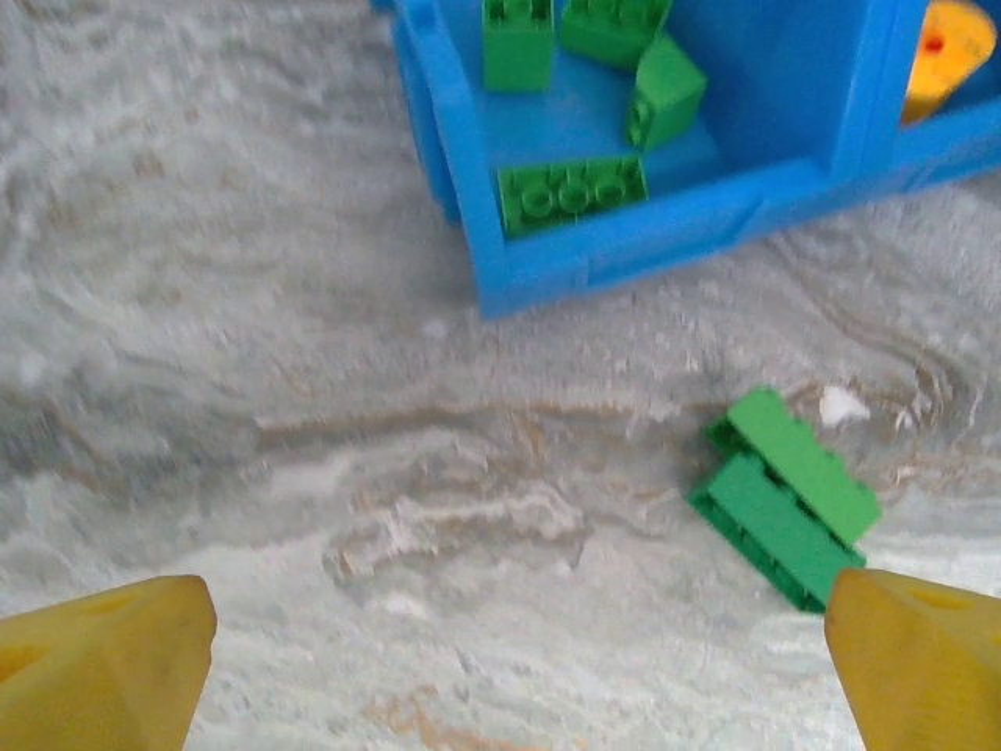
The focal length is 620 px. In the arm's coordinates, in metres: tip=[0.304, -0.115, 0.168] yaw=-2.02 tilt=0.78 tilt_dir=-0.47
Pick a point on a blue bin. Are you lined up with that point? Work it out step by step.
Blue bin: pixel (657, 235)
Where the gripper would land if lowered straight down: (508, 594)
Offset right in the image ≈ 0.055 m
Offset up in the image ≈ 0.128 m
Image right, in the arm's axes = (cos(yaw), sin(yaw)) = (cos(-2.02), sin(-2.02)) = (-0.434, -0.901)
Image up, in the arm's axes = (-sin(yaw), cos(yaw)) = (0.901, -0.434)
Move = offset right × image right + offset up × image up = 0.055 × (-0.434, -0.901) + 0.128 × (0.901, -0.434) = (0.091, -0.105) m
Target = tip + move = (0.304, -0.115) + (0.091, -0.105) = (0.395, -0.220) m
Length of the move = √(0.091² + (-0.105)²) = 0.139 m
Lined up (within 0.02 m)? 0.139 ≥ 0.02, so no
